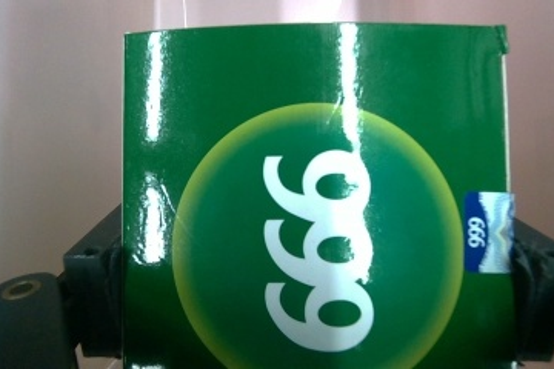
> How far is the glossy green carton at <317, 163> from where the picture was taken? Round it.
7 centimeters
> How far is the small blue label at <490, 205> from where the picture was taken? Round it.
7 centimeters
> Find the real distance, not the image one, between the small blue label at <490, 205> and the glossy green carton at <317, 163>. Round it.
4 centimeters
